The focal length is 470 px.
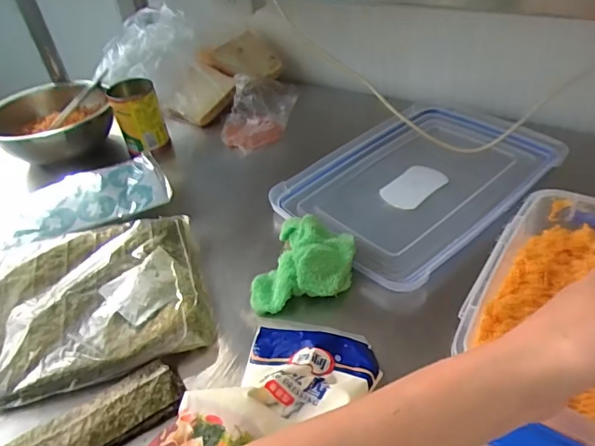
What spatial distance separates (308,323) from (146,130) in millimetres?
467

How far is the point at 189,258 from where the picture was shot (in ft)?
1.852

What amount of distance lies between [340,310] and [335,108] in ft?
1.761

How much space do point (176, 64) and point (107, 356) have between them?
60.3 centimetres

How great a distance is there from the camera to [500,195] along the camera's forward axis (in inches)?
24.70

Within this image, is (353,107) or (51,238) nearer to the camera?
(51,238)

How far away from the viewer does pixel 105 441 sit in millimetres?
418

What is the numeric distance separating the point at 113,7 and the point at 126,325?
90.7 cm

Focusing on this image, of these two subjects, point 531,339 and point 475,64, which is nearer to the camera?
point 531,339

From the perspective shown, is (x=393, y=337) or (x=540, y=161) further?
(x=540, y=161)

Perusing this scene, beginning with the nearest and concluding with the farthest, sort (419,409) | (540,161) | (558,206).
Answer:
(419,409)
(558,206)
(540,161)

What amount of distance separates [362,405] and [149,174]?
533 mm

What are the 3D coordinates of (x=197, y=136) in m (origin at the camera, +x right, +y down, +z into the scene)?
(-0.201, -0.175, 0.956)

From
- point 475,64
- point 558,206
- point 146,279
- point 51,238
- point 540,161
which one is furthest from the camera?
point 475,64

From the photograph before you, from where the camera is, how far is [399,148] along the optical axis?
0.708 meters

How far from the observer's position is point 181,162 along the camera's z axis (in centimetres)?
92.6

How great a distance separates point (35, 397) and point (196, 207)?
0.321 meters

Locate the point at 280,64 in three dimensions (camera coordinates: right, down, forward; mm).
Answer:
(-34, -321, 962)

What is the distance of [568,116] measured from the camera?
2.539 ft

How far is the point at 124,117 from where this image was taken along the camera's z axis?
773 mm

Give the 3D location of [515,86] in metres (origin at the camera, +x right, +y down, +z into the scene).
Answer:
(0.355, -0.223, 0.772)

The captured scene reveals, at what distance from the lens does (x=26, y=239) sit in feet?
1.991

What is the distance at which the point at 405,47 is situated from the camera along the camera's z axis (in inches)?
33.26
